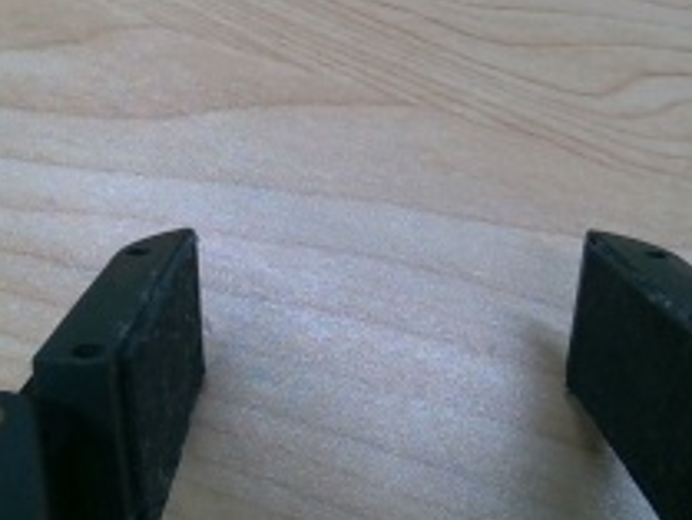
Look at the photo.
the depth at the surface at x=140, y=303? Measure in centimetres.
7.5 cm.

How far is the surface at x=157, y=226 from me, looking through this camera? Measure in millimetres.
120 mm.

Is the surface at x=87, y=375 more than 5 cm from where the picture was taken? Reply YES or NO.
YES.

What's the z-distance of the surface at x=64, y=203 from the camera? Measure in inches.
4.8 in.

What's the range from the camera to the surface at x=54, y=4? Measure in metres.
0.145 m.

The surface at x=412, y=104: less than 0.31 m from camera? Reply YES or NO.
YES.

